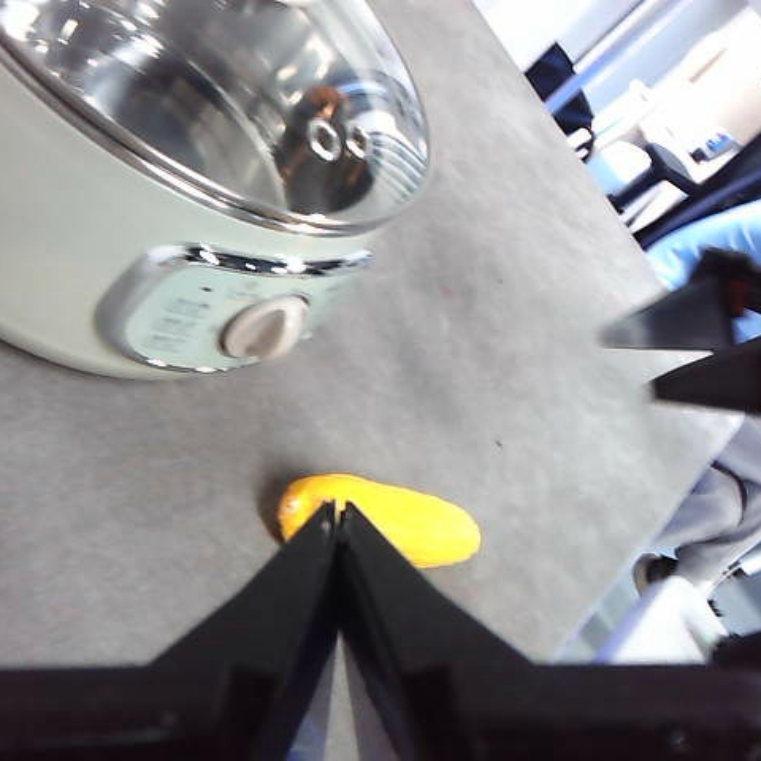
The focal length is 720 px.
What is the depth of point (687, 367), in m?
0.276
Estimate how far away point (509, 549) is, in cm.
47.5
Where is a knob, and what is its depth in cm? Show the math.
Location: (263, 332)
Endpoints: (223, 342), (305, 318)
Apparent span = √((305 − 223)² + (342 − 318)²) = 85 px
Actual span ≈ 3.7 cm
Distance = focal length × actual span ÷ apparent span = 720 × 3.7 ÷ 85 = 31.3 cm
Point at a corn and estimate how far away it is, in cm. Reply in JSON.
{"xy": [425, 527], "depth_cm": 38.2}
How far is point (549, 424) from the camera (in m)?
0.582
